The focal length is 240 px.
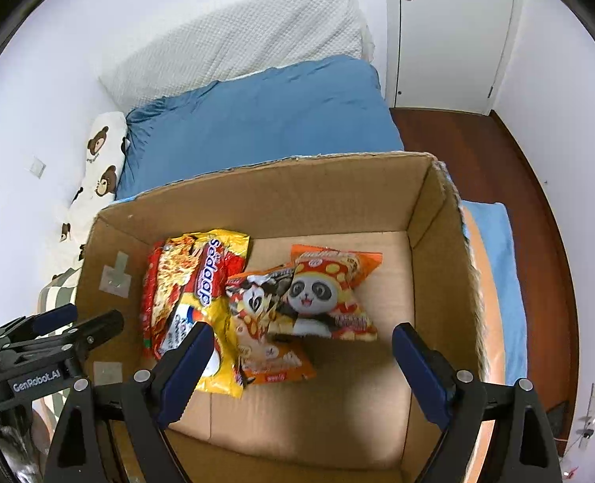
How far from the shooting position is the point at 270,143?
0.79 meters

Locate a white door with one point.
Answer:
(446,45)

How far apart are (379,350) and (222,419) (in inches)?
6.52

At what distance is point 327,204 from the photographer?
0.18 metres

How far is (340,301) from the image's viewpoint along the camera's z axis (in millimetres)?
155

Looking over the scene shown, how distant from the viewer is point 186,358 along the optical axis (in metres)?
0.08

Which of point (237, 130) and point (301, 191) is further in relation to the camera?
point (237, 130)

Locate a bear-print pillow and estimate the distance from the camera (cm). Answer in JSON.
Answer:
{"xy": [102, 160], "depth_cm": 85.2}

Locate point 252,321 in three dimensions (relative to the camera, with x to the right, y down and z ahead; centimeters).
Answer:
(-3.8, 6.7, 19.7)

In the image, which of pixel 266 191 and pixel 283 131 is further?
pixel 283 131

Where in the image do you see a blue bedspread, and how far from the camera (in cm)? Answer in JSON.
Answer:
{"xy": [257, 120], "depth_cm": 85.2}

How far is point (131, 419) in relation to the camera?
42 millimetres

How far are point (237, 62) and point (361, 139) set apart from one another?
84.4 cm

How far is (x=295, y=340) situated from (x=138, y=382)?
0.14 meters

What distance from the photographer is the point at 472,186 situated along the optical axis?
1081 millimetres

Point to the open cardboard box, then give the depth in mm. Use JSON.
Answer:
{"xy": [442, 234], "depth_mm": 132}

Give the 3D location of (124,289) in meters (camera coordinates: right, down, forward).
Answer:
(-0.206, 0.053, 0.233)

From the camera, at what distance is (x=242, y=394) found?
0.626ft

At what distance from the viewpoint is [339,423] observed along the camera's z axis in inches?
6.39

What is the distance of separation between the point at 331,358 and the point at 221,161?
790 millimetres

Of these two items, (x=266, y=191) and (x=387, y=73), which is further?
(x=387, y=73)
